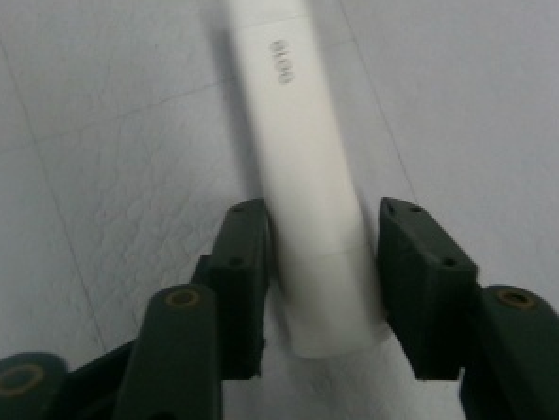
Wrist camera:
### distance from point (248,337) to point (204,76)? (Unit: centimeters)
roughly 7.4 cm

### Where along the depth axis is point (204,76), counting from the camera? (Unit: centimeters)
It's about 11.4 cm away.

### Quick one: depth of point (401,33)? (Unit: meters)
0.119 m, roughly.

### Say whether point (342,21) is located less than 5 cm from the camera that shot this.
No

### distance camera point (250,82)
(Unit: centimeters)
About 9.1 cm.

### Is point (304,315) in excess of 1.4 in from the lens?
Yes

